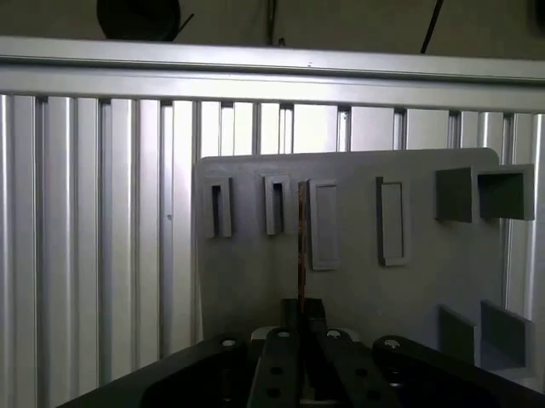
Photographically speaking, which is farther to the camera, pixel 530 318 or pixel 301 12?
pixel 301 12

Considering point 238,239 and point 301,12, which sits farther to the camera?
point 301,12

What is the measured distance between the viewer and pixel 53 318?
0.723 feet

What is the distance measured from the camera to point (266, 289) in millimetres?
220

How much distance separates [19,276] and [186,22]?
0.981 meters

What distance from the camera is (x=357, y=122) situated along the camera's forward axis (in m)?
0.228

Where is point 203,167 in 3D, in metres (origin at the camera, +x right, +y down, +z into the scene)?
(-0.044, -0.026, 0.212)

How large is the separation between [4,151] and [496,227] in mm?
331

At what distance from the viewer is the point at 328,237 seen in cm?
21.6

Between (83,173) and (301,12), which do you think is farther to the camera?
(301,12)

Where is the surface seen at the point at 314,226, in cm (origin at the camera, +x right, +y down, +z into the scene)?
(2.6, 1.2, 21.1)

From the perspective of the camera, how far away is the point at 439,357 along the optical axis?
10.4 cm

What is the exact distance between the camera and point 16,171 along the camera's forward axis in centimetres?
21.5

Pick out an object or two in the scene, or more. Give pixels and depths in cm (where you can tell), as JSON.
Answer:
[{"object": "tray", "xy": [426, 290], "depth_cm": 22.8}, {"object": "ram", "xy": [302, 239]}]

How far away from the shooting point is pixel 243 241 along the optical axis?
8.57 inches

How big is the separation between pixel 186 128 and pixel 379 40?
101.6 centimetres

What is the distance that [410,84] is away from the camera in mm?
235

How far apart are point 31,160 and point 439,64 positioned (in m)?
0.280
